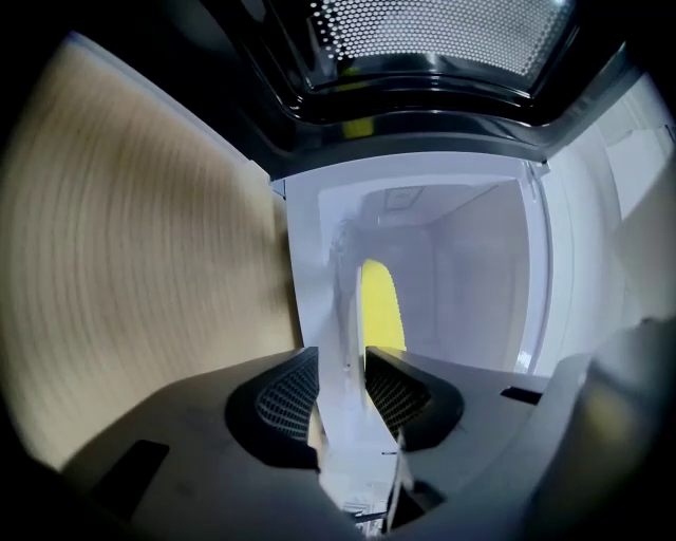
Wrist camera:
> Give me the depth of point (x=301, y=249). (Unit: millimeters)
126 mm
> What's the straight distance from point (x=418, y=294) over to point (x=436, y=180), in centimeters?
26 cm
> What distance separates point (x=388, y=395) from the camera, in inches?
3 in
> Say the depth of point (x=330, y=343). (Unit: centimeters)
13 cm
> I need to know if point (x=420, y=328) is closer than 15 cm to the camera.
No
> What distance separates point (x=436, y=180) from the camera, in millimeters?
104 mm
